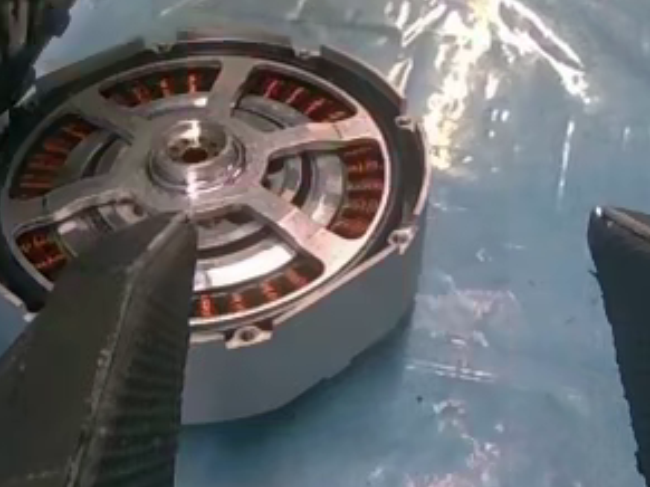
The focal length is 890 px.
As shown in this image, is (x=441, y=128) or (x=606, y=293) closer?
(x=606, y=293)

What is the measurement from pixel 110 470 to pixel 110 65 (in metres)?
0.142

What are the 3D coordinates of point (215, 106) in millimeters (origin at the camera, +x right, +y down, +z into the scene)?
(-24, -30, 187)

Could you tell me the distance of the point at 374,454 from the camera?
0.161m

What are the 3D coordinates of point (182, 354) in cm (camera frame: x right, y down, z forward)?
(-1.6, 1.3, 10.2)

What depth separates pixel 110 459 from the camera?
7.0 cm

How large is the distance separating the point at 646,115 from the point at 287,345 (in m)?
0.129

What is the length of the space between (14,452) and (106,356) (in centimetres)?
1.1

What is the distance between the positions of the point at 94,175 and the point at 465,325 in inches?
3.17

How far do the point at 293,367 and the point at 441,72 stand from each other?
0.121m

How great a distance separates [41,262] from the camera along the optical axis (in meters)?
0.155

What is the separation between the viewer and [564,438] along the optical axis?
0.530 ft

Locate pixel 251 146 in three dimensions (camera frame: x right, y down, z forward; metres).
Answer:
(-0.015, -0.020, 0.178)

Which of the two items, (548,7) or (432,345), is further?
(548,7)

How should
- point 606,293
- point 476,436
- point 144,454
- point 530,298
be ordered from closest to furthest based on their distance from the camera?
point 144,454
point 606,293
point 476,436
point 530,298

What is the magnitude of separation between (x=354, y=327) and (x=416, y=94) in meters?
0.098

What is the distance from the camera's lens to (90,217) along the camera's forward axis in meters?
0.165

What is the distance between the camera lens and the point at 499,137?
22.5 centimetres

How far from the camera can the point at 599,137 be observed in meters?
0.222

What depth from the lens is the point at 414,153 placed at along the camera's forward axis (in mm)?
174

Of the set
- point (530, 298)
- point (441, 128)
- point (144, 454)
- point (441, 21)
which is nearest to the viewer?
point (144, 454)

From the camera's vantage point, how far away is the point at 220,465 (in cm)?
16.0

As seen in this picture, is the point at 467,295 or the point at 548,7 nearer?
the point at 467,295
